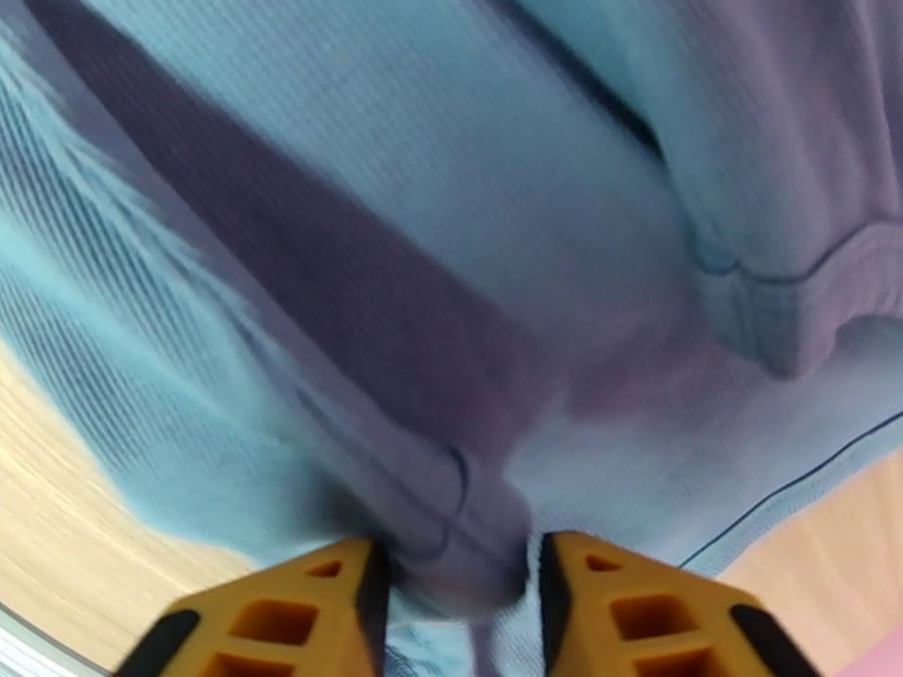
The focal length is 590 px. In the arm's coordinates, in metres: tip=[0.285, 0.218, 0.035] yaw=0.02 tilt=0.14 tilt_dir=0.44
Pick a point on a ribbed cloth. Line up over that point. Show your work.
Ribbed cloth: pixel (450, 194)
Where the gripper would land: (461, 517)
Error right in the picture ≈ 0.001 m
Error up in the picture ≈ 0.055 m
Picture right, in the arm's axes = (cos(yaw), sin(yaw)) = (cos(0.02), sin(0.02)) = (1.000, 0.020)
Picture up, in the arm's axes = (-sin(yaw), cos(yaw)) = (-0.020, 1.000)
Move = error right × picture right + error up × picture up = 0.001 × (1.000, 0.020) + 0.055 × (-0.020, 1.000) = (0.000, 0.055) m
Goal = tip + move = (0.285, 0.218) + (0.000, 0.055) = (0.285, 0.273) m
Length of the move = √(0.000² + 0.055²) = 0.055 m
Lined up already (within 0.02 m)? 0.055 ≥ 0.02, so no
